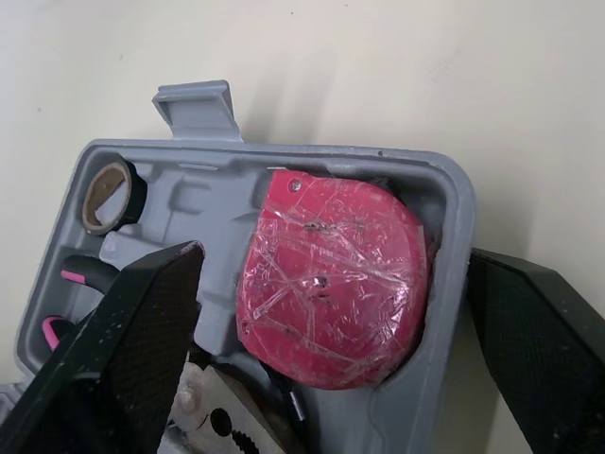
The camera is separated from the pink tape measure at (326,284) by 9.4 cm.
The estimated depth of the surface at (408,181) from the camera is 9.4 cm.
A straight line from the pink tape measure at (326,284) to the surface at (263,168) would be 5.2 cm long.
